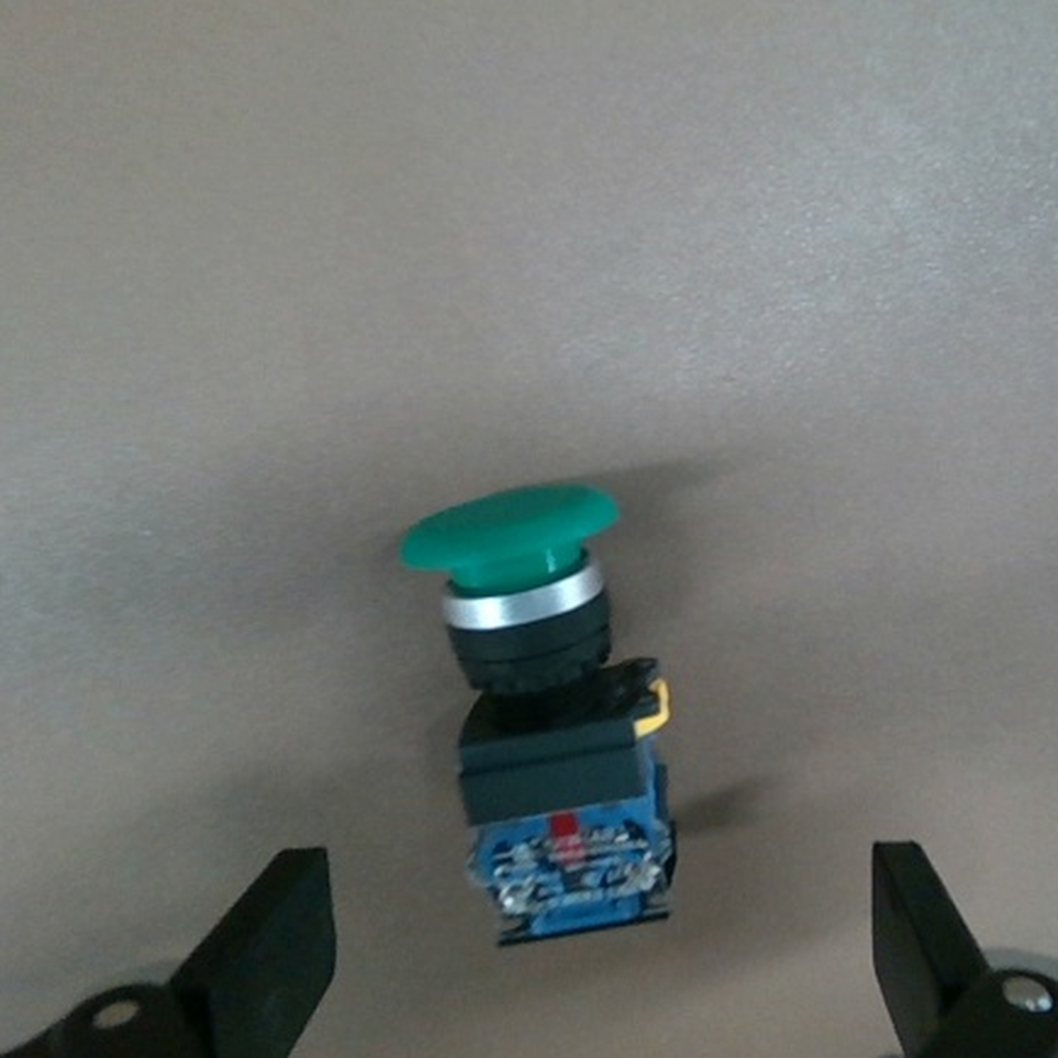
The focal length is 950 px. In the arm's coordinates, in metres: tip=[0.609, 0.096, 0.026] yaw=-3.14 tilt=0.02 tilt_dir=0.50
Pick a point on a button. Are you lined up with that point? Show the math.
Button: at (532, 664)
Where the gripper would land: (604, 845)
Error right in the image ≈ -0.013 m
Error up in the image ≈ 0.033 m
Image right, in the arm's axes = (cos(yaw), sin(yaw)) = (cos(-3.14), sin(-3.14)) = (-1.000, -0.002)
Image up, in the arm's axes = (-sin(yaw), cos(yaw)) = (0.002, -1.000)
Move = error right × image right + error up × image up = -0.013 × (-1.000, -0.002) + 0.033 × (0.002, -1.000) = (0.013, -0.033) m
New position = tip + move = (0.609, 0.096) + (0.013, -0.033) = (0.622, 0.063) m
Length of the move = √(0.013² + (-0.033)²) = 0.035 m
Lined up (within 0.02 m)? 0.035 ≥ 0.02, so no
